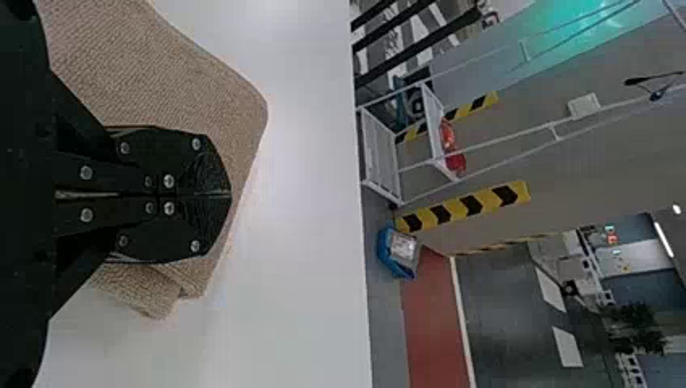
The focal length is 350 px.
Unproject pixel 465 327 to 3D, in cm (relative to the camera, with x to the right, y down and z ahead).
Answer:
(91.1, 105.2, 272.5)

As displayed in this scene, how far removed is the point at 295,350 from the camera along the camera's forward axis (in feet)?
0.97

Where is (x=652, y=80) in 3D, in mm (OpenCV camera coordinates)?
(1420, -525, 1625)

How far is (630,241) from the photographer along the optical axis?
36.445ft

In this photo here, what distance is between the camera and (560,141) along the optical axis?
1.65 meters

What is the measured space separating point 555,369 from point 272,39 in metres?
5.65

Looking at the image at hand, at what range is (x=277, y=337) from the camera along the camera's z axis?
0.937 ft

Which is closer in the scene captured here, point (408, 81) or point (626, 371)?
point (408, 81)

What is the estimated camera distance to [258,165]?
331 millimetres

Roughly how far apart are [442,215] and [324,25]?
5.624ft

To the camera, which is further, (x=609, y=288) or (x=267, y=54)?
(x=609, y=288)

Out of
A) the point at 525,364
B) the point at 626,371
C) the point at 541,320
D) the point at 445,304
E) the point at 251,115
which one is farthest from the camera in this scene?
the point at 626,371

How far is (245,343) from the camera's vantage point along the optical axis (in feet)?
0.86

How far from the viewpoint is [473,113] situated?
7.123ft

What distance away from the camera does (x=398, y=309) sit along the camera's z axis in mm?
2044

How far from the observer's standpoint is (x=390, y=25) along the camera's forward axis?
7.246 feet

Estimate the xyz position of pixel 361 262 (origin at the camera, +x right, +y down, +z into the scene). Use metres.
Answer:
(0.015, 0.081, 0.407)

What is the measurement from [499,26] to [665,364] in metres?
13.71

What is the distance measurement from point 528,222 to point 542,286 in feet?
14.08

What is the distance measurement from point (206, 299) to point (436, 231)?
2.12m

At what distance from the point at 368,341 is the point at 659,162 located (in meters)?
1.88

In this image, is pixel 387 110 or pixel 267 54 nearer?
pixel 267 54

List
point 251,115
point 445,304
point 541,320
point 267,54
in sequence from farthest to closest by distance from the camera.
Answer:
1. point 541,320
2. point 445,304
3. point 267,54
4. point 251,115
